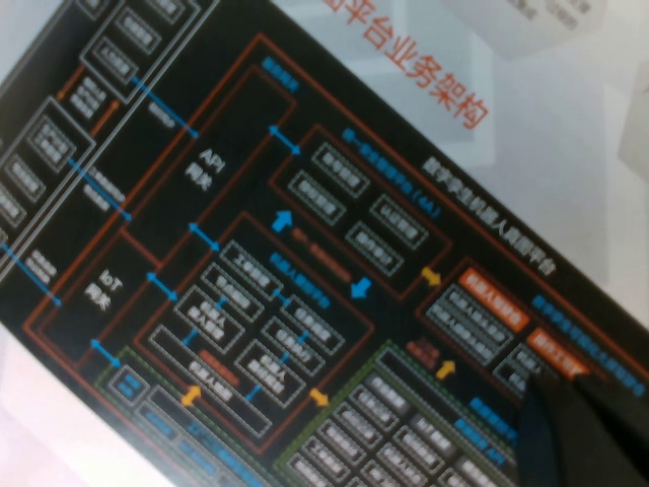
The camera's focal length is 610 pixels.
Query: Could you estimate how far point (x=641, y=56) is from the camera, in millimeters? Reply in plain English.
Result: The distance between the lens and point (x=641, y=56) is 132 mm.
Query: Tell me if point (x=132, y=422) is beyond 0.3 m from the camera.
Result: no
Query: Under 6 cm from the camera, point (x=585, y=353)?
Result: no
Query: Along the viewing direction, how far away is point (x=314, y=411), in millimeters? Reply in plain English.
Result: Point (x=314, y=411) is at a depth of 137 mm.
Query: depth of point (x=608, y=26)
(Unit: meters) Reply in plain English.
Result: Seen from the camera, point (x=608, y=26) lies at a depth of 0.134 m.
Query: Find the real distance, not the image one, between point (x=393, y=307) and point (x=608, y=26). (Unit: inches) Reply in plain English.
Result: As the crow flies, point (x=393, y=307) to point (x=608, y=26) is 3.0 in.
